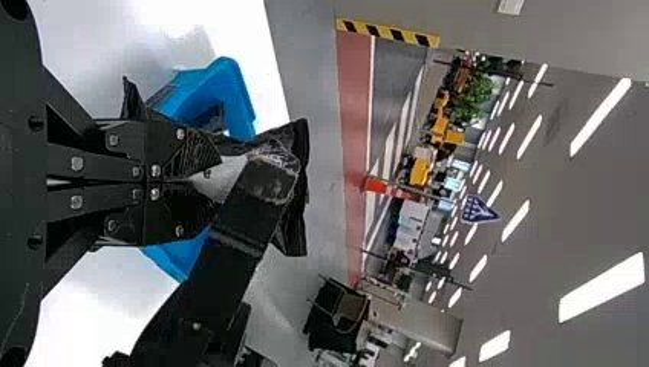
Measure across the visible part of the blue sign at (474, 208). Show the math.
Physical span ≈ 36.8 cm
Endpoints: (463, 208), (492, 208)
Apparent span = 492 - 463 = 29 px
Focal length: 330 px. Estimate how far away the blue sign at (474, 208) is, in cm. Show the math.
Distance = focal length × physical span / apparent span = 330 × 36.8 / 29 = 418.8 cm
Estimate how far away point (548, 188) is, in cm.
486.7
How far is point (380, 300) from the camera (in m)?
7.113
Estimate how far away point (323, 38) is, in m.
2.531
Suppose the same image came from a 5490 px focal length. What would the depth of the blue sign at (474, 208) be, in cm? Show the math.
Distance = focal length × physical span / apparent span = 5490 × 36.8 / 29 = 6966.6 cm
